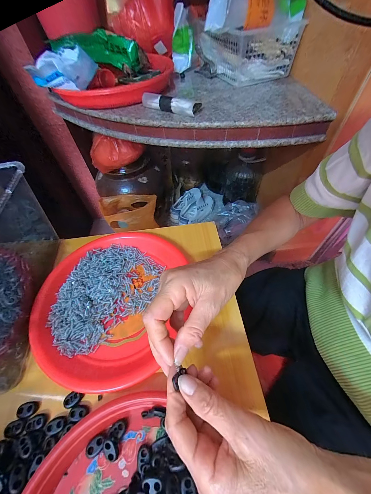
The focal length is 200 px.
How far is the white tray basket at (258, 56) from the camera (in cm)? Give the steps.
Edges: (196, 46), (299, 42)
Real span ≈ 29.7 cm
Apparent span = √((299 − 196)² + (46 − 42)²) = 103 px
Depth = focal length × real span / apparent span = 200 × 29.7 / 103 = 57.7 cm
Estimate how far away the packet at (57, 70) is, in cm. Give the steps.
Edges: (24, 68), (98, 68)
Real span ≈ 17.5 cm
Apparent span = 98 − 24 = 74 px
Depth = focal length × real span / apparent span = 200 × 17.5 / 74 = 47.3 cm
